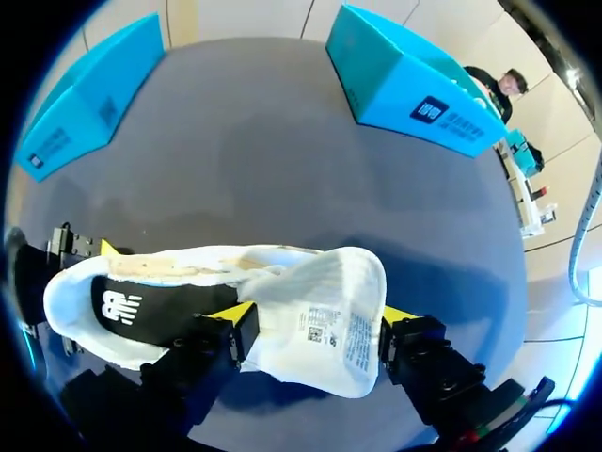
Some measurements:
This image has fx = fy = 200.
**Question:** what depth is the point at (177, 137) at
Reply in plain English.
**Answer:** Looking through the camera, the point at (177, 137) is about 19.4cm away.

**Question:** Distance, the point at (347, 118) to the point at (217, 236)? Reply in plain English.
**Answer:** A straight line from the point at (347, 118) to the point at (217, 236) would be 24.9cm long.

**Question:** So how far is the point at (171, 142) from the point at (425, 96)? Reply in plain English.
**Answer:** The segment joining the point at (171, 142) and the point at (425, 96) has a length of 35.5cm.

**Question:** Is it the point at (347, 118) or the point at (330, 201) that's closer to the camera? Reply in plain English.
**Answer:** Depth-wise, of the point at (347, 118) and the point at (330, 201), the nearer is the point at (330, 201).

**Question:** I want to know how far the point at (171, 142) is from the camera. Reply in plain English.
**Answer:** The distance from the camera to the point at (171, 142) is 19.0cm.

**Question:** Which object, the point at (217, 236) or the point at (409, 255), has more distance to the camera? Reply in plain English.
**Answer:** Comparing the point at (217, 236) with the point at (409, 255), the object at greater depth is the point at (409, 255).

